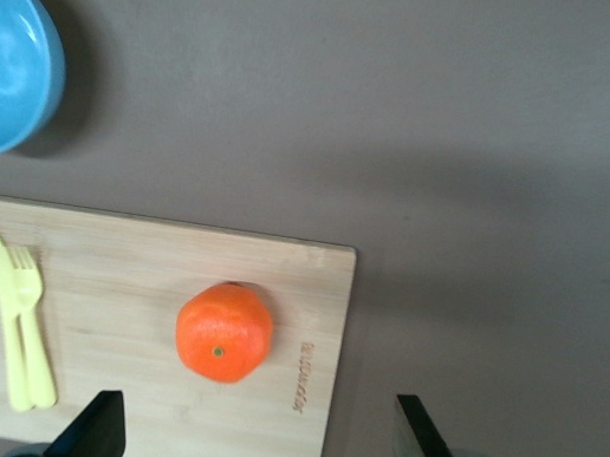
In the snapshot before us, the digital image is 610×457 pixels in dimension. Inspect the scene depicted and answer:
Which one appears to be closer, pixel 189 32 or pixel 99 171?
pixel 189 32

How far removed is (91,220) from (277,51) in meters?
0.198

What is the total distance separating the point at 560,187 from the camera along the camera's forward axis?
14.02 inches

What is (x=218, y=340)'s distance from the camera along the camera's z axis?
32.5 cm

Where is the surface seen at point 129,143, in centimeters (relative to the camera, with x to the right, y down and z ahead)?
(-14.0, -6.8, 36.2)

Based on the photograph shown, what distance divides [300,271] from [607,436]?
1.029ft

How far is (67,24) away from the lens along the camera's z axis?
1.121 ft

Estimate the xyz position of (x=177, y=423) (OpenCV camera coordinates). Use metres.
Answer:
(-0.117, 0.180, 0.411)

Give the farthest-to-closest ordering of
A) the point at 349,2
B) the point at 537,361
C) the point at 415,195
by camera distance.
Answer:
the point at 537,361, the point at 415,195, the point at 349,2

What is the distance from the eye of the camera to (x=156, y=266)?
0.373m

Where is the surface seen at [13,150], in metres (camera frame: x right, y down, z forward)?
(-0.240, -0.064, 0.368)

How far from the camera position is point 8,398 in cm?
41.4

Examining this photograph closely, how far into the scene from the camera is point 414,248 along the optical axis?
1.224 ft

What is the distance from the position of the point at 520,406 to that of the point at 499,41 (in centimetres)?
30.4

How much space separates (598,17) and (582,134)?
78 mm

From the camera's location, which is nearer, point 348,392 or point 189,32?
point 189,32

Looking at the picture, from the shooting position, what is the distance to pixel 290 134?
35.5 centimetres

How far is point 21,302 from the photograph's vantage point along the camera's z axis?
378mm

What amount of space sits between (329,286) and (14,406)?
1.030 feet

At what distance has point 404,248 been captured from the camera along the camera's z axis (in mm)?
374

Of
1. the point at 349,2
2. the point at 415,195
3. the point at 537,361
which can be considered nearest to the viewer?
the point at 349,2

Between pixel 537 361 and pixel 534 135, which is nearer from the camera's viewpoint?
pixel 534 135

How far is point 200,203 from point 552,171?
0.274m
